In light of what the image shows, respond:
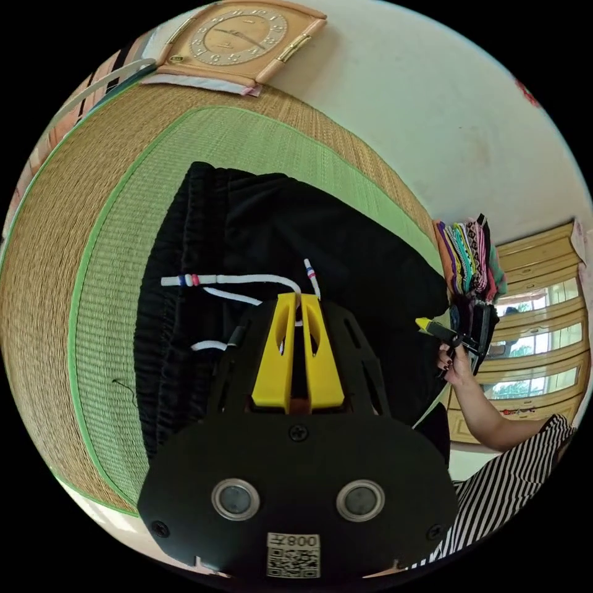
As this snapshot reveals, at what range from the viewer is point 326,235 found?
26.1cm

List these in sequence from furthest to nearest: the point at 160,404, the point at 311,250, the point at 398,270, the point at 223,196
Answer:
the point at 398,270
the point at 311,250
the point at 223,196
the point at 160,404

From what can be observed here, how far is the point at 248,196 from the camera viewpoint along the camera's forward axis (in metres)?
0.18

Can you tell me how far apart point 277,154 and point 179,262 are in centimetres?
27.0

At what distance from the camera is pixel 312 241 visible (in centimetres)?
24.2

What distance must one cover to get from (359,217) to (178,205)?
31.8 cm

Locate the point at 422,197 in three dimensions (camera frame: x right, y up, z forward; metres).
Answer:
(0.711, 0.607, 0.742)

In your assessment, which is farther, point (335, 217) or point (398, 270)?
point (398, 270)

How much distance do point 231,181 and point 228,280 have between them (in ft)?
0.41

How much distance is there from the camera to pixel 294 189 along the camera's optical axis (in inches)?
8.75

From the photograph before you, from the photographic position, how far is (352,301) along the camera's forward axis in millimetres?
271

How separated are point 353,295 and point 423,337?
0.33 m

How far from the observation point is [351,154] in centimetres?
41.6

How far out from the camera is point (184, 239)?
0.448 feet

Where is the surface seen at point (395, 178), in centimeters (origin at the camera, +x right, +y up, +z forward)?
(42.9, 55.6, 59.4)

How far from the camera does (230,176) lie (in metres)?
0.17

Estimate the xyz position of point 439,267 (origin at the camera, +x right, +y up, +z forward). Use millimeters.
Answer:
(740, 187, 732)

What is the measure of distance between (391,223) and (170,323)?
57.0cm

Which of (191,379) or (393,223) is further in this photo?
(393,223)

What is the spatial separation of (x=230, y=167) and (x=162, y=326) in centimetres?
23.7

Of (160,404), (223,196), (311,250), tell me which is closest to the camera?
(160,404)

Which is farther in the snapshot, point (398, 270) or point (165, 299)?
point (398, 270)

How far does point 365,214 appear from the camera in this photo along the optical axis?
0.37 metres
